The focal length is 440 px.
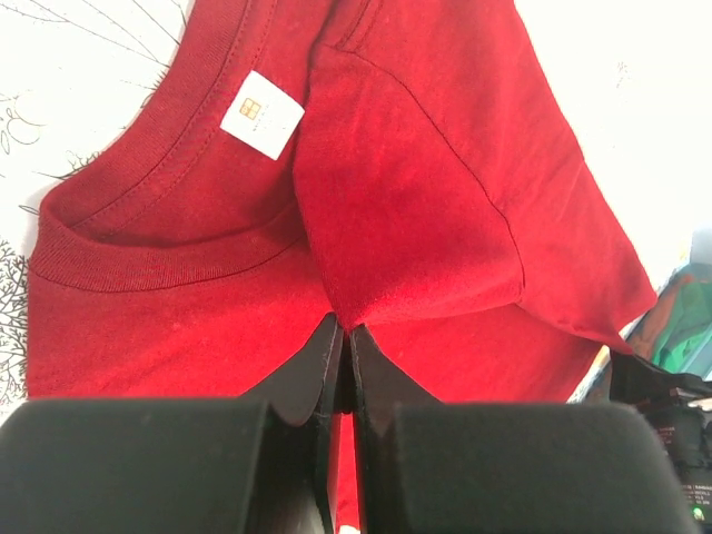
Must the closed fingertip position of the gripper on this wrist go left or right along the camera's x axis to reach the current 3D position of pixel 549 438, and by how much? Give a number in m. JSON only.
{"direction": "right", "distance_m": 0.016}

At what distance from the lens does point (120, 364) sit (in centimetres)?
18.3

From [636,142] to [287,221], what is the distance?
372 mm

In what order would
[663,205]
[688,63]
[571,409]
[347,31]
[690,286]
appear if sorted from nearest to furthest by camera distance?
[571,409] < [347,31] < [688,63] < [663,205] < [690,286]

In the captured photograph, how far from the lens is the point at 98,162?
0.498 ft

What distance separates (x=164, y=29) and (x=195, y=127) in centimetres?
3.3

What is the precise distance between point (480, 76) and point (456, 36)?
0.027m

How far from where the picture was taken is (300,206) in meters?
0.200

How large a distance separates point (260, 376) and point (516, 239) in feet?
0.696

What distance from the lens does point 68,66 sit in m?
0.137

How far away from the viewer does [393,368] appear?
0.310ft

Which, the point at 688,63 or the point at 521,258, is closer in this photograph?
the point at 521,258

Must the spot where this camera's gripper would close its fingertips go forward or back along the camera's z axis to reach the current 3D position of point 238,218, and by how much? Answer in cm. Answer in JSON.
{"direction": "forward", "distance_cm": 4.1}

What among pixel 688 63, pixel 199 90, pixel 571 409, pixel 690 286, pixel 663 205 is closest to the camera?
pixel 571 409

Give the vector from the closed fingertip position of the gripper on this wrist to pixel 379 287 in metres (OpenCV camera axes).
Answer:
(0.016, -0.011, 0.049)

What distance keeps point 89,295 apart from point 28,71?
7.7 cm

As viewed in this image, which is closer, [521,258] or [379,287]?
[379,287]

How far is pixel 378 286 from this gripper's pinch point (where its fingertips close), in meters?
0.053

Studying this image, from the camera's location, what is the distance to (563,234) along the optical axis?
1.183ft

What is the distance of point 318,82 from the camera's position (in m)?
0.185

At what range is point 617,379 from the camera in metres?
0.538

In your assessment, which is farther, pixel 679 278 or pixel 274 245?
pixel 679 278

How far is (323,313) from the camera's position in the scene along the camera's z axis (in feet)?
0.790

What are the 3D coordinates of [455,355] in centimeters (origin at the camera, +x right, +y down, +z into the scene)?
(9.0, 7.0, 36.2)

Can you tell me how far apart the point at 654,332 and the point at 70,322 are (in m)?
0.747

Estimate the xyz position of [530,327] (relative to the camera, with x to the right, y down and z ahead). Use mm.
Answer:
(176, 54, 418)

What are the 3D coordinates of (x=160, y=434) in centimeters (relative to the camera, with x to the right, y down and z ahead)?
(-1.4, 1.2, 3.1)
